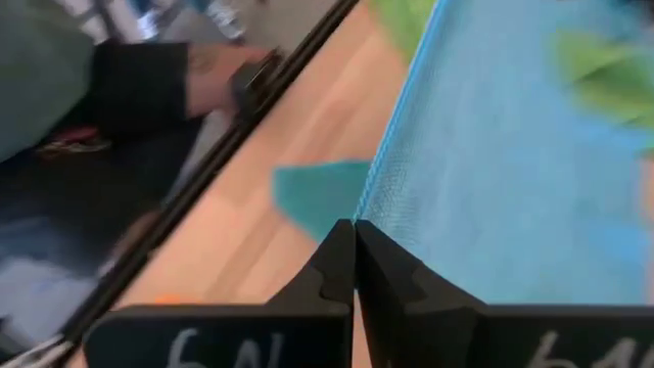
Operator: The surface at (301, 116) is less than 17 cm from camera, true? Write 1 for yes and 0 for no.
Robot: 0
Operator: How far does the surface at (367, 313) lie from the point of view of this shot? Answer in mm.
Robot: 87 mm.
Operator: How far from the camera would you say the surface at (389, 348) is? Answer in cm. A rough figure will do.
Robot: 7 cm.
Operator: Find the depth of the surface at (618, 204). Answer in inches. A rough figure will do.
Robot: 13 in.
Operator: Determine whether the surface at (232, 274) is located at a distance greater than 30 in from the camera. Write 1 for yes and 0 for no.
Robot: 0
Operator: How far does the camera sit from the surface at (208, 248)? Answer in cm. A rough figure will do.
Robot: 34 cm.
